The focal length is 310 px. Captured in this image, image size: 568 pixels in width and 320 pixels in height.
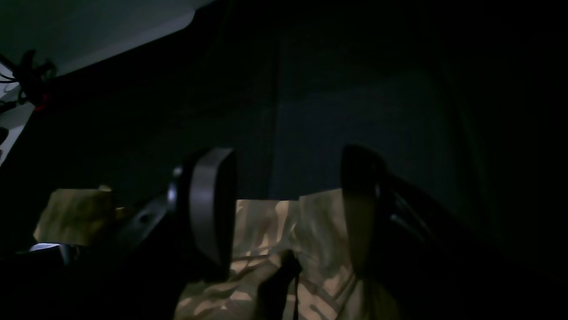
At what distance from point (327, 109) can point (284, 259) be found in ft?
0.668

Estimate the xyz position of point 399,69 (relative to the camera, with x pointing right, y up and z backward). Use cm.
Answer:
(14.9, 11.5, -40.6)

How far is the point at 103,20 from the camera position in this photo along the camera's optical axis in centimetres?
75.3

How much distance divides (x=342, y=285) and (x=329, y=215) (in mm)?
65

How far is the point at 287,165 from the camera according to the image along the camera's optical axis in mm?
383

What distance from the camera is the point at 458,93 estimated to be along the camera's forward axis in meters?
0.359

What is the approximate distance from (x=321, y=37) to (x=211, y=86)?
193mm

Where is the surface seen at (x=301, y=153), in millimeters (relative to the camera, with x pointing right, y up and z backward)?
(21, 8, -387)

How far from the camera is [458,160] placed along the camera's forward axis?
1.038 ft

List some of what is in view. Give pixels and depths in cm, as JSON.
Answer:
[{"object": "shirt", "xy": [273, 289], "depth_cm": 28.9}]

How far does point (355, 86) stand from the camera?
0.415 meters

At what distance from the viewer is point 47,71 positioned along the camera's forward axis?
848 mm

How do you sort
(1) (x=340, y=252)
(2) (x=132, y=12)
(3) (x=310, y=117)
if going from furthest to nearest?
(2) (x=132, y=12) → (3) (x=310, y=117) → (1) (x=340, y=252)

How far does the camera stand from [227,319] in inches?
11.13

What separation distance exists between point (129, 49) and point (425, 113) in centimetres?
65.2

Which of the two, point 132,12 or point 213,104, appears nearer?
point 213,104

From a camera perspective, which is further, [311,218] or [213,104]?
[213,104]

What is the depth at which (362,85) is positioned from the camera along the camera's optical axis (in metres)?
0.413
